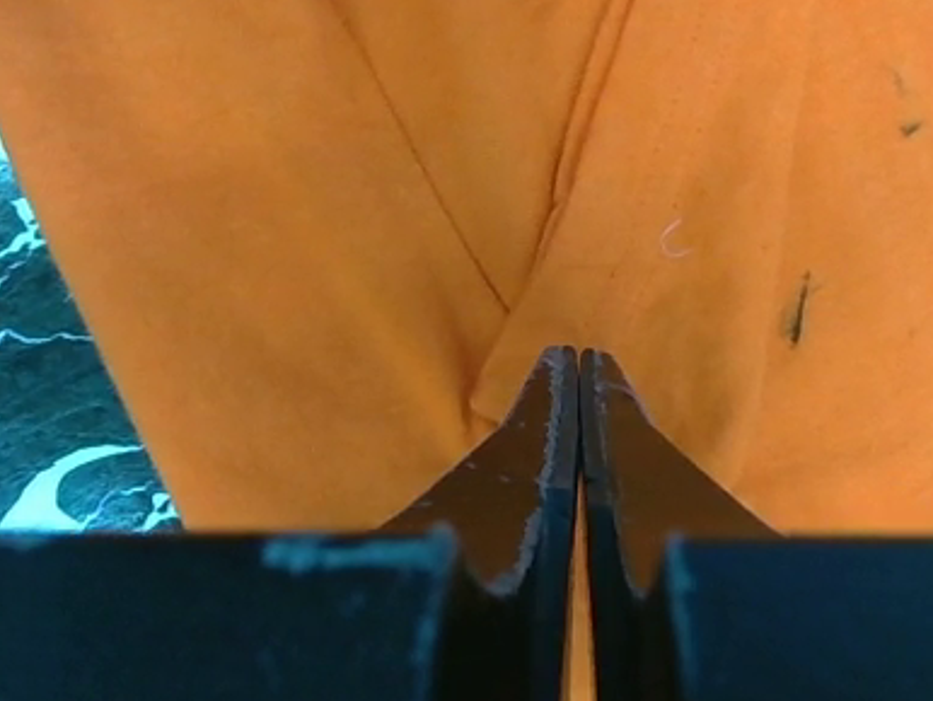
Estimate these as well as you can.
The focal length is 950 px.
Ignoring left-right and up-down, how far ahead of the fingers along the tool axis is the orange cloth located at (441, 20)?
54 mm.

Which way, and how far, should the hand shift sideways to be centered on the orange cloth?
Left by 23 mm.

